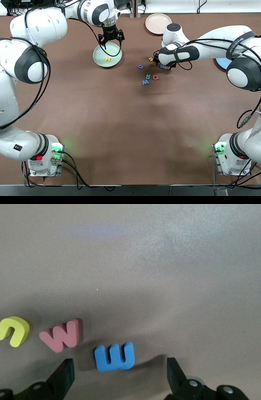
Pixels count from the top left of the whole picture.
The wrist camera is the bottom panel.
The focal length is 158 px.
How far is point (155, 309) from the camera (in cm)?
14.9
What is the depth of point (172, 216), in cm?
13.6
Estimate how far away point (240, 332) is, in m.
0.15
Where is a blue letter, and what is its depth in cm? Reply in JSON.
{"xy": [114, 356], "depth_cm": 14.7}
